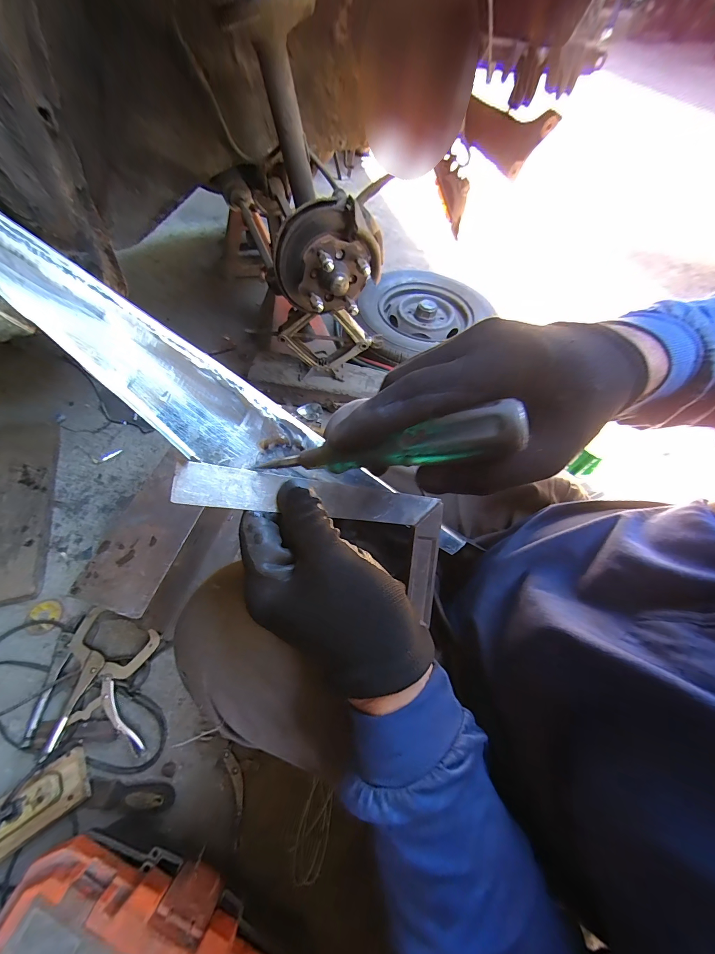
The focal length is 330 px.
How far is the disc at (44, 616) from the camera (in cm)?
69.5
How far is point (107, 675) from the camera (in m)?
0.618
